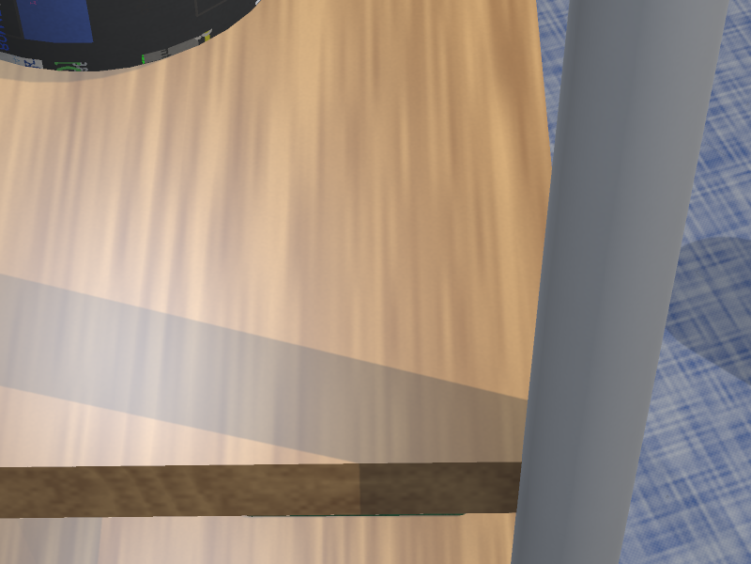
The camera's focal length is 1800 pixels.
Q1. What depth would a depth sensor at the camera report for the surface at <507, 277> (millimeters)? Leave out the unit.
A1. 349

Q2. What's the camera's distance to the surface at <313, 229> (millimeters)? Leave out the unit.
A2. 357

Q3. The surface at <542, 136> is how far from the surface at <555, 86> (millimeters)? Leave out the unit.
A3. 590

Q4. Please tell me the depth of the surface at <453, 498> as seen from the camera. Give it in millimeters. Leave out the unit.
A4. 332

